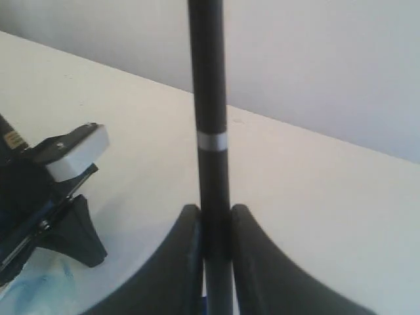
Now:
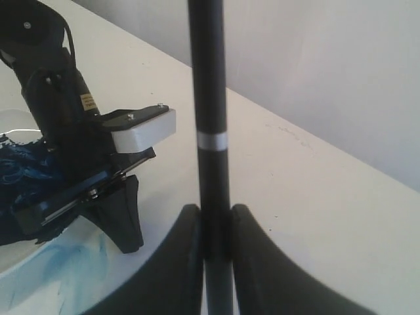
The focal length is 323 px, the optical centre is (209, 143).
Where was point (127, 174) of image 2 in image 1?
[74, 196]
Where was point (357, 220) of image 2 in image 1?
[293, 179]
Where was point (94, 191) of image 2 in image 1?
[45, 222]
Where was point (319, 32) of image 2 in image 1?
[226, 15]
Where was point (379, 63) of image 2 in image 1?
[284, 35]
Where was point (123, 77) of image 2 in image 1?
[46, 94]
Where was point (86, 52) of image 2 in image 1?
[0, 75]
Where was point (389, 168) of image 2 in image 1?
[313, 125]
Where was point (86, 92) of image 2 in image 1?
[10, 130]
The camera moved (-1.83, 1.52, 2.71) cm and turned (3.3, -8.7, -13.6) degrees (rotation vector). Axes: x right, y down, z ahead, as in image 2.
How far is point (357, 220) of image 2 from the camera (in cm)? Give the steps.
Match in image 1: (293, 179)
Lens distortion: small
Corrected for the turn = (293, 179) rotated by (-3.3, 8.7, 13.6) degrees = (335, 226)
Parallax in x = 335 - 357 = -22 px
Pixels from centre = 335 - 209 = 126 px
Depth = (focal length * move right - pixels from centre * move ahead) / parallax = (323 * (-1.83) - 126 * 2.71) / (-22) = (-591.09 - 341.46) / (-22) = -932.55 / (-22) = 42.4 cm
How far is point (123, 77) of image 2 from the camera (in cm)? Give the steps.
Match in image 1: (46, 94)
Lens distortion: small
Corrected for the turn = (46, 94) rotated by (-3.3, 8.7, 13.6) degrees = (117, 86)
Parallax in y = 86 - 77 = 9 px, too small to triangulate
Depth by eye ~ 68.2 cm
